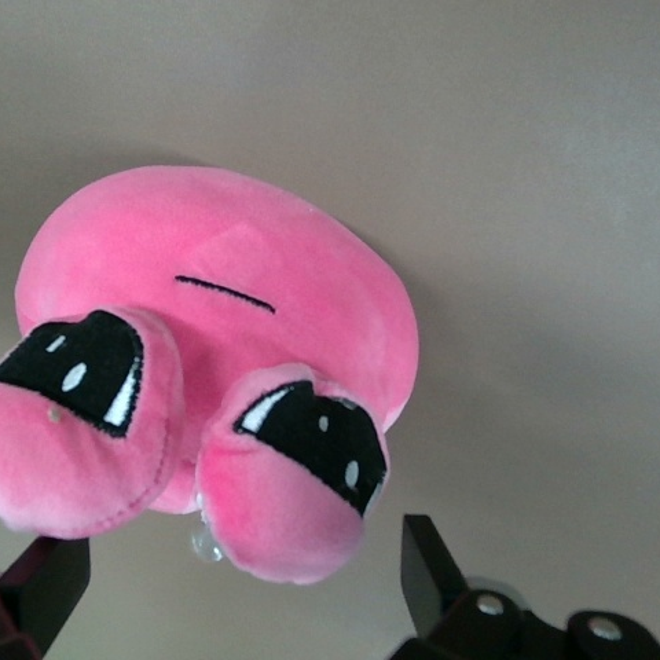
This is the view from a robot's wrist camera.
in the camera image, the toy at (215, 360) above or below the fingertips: above
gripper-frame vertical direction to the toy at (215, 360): up
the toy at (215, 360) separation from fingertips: 0.05 m
